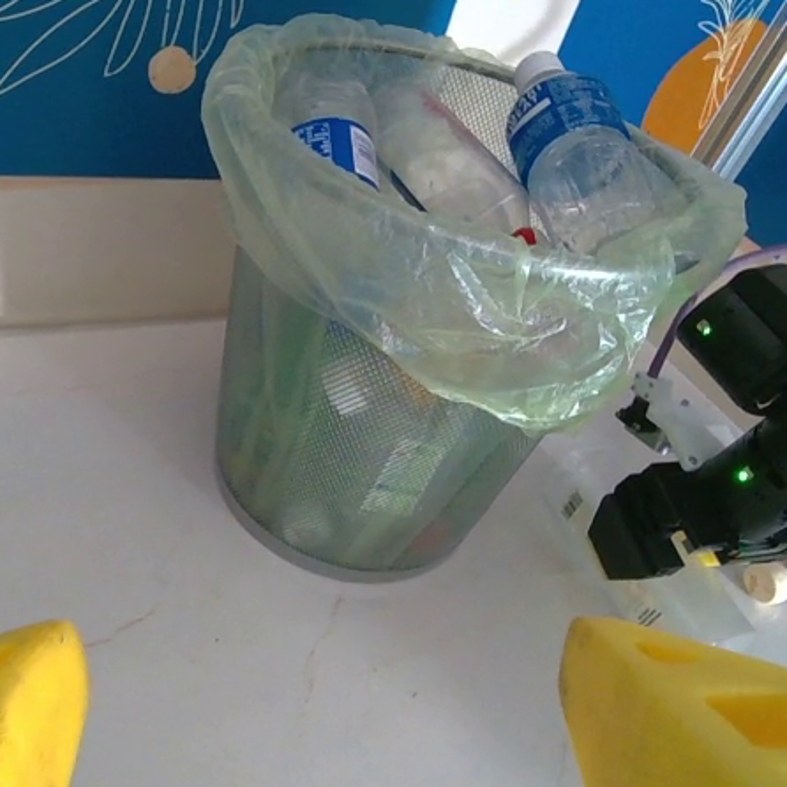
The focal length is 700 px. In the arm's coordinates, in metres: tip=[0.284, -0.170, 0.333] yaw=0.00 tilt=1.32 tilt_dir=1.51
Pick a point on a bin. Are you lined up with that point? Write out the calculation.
Bin: pixel (346, 452)
Going straight down, the gripper lands: below the picture
Gap right in the picture ≈ 0.059 m
Gap up in the picture ≈ 0.226 m
Picture right, in the arm's axes = (cos(yaw), sin(yaw)) = (cos(0.00), sin(0.00)) = (1.000, 0.000)
Picture up, in the arm's axes = (-sin(yaw), cos(yaw)) = (0.000, 1.000)
Move = gap right × picture right + gap up × picture up = 0.059 × (1.000, 0.000) + 0.226 × (0.000, 1.000) = (0.059, 0.226) m
New position = tip + move = (0.284, -0.170) + (0.059, 0.226) = (0.343, 0.056) m
Length of the move = √(0.059² + 0.226²) = 0.234 m
Lined up (within 0.02 m)? 0.234 ≥ 0.02, so no
